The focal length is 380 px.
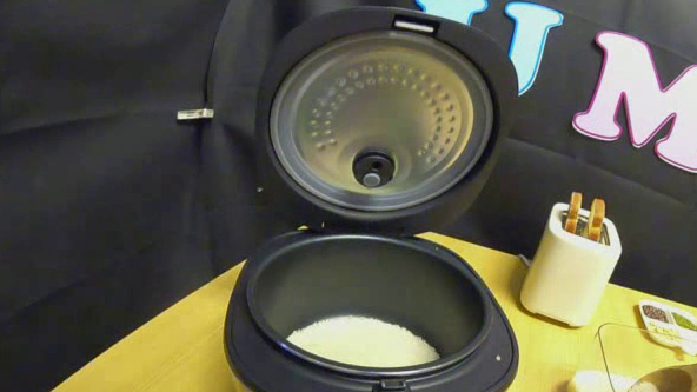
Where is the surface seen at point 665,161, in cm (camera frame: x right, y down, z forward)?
(69.7, -13.2, 63.3)

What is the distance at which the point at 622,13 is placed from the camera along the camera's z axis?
0.610m

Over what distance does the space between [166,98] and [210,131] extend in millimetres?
180

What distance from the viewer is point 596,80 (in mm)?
673

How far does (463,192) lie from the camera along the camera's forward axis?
386 millimetres

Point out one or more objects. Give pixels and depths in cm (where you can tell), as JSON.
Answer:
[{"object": "toaster", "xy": [571, 271], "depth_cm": 48.4}, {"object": "spoon", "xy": [678, 387]}]

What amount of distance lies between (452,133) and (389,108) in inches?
2.70

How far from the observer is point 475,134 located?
35.5 centimetres

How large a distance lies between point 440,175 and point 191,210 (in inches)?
32.16

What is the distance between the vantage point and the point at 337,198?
404mm

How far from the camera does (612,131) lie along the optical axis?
2.224 ft

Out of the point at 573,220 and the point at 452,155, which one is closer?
the point at 452,155

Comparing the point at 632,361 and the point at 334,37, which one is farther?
the point at 632,361

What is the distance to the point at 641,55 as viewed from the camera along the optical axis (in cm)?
61.6

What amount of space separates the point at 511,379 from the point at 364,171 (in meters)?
0.258

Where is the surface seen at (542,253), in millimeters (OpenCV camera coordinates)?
(301, 96, 526)

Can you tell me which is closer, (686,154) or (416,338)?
(416,338)

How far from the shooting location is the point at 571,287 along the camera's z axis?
487 millimetres
